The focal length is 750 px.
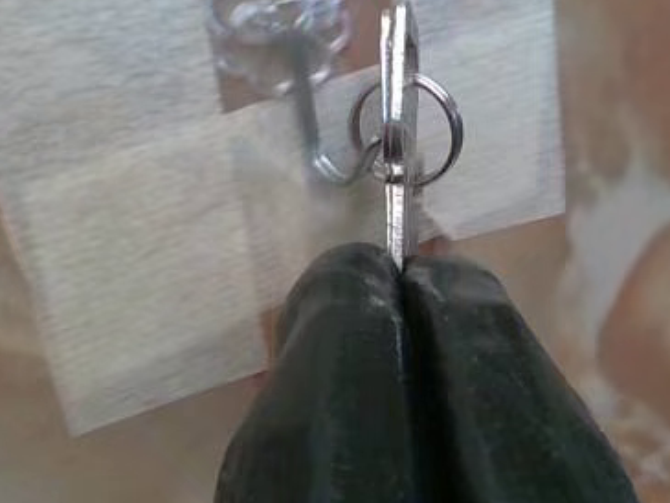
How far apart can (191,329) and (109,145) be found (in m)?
0.031

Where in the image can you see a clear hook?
(294, 76)

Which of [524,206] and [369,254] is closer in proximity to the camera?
[369,254]

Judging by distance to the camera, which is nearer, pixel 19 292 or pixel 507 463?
pixel 507 463

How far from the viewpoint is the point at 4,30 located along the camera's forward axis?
9.2 cm

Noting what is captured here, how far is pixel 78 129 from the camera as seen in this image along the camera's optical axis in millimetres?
100

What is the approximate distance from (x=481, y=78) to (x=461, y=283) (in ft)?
0.179

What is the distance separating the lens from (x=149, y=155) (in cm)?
10.5

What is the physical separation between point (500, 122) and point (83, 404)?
0.085 meters

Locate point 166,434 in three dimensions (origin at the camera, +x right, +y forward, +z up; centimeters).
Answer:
(-2.7, 12.0, -2.9)

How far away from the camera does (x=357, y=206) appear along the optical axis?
0.403ft

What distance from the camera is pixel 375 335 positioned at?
7.3cm

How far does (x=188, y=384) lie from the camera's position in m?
0.118

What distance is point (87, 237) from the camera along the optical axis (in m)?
0.104

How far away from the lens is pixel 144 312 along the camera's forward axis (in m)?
0.111

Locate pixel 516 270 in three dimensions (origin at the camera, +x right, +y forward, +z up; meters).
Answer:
(0.036, 0.147, -0.004)

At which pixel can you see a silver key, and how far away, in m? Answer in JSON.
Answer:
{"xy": [397, 114], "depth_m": 0.112}

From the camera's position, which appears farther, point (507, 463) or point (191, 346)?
point (191, 346)

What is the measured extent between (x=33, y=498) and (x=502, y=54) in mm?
105
